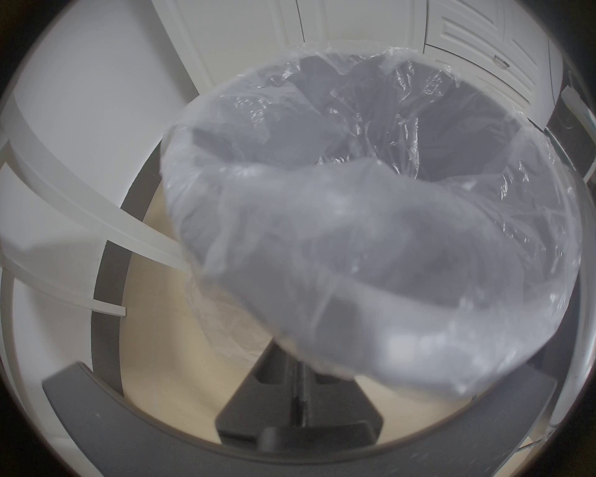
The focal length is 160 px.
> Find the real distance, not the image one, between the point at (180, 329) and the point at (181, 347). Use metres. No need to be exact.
0.04
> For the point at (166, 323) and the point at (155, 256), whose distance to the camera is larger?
point at (166, 323)
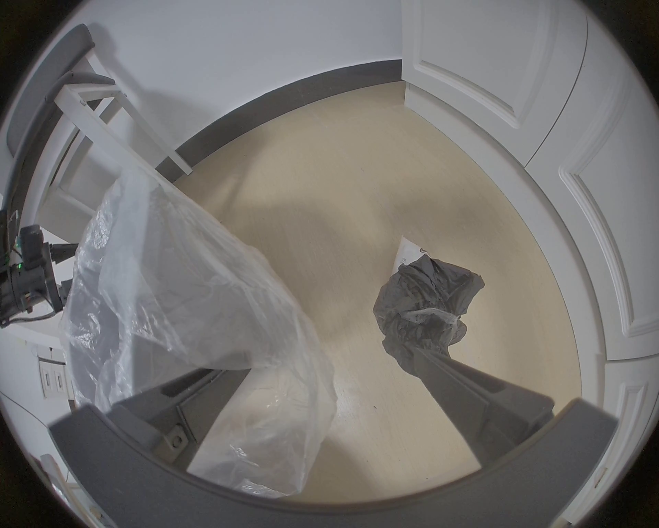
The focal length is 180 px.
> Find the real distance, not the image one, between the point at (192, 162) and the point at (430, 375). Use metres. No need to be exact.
0.81
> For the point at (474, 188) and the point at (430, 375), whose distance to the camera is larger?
point at (474, 188)
